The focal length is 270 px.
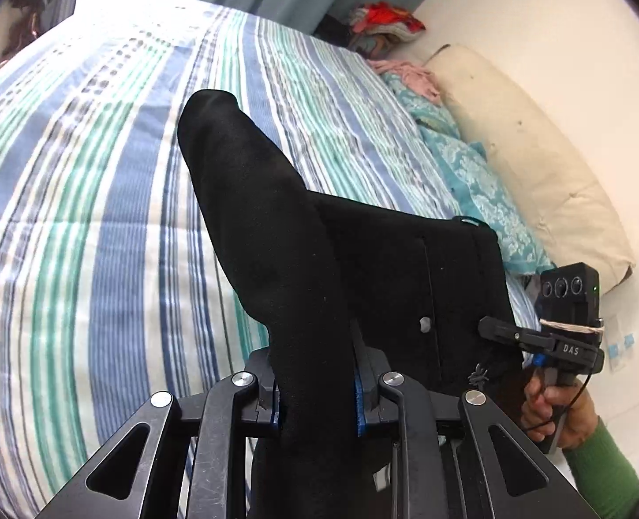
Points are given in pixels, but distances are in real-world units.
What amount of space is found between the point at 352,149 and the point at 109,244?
56.8cm

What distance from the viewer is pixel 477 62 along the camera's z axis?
1081mm

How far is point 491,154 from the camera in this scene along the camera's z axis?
1054 millimetres

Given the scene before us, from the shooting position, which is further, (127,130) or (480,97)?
(480,97)

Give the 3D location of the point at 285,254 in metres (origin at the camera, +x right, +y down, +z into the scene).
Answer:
(-0.013, -0.002, 0.106)

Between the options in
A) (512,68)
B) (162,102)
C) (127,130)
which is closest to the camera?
(127,130)

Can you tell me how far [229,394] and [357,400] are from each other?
0.139ft

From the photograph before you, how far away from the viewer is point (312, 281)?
0.337 feet

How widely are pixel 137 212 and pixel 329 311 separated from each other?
0.856 ft

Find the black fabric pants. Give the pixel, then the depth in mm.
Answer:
(275, 238), 108 mm

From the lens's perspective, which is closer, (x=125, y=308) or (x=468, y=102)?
(x=125, y=308)

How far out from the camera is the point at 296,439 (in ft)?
0.25

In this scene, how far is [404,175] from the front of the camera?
2.319 feet

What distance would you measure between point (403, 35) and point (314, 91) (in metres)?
1.73

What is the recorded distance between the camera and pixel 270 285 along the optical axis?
10.3 cm

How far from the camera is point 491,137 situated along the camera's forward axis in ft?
3.43

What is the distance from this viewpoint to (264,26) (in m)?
0.92

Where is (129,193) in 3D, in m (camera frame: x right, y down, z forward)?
(-0.218, -0.075, 0.252)
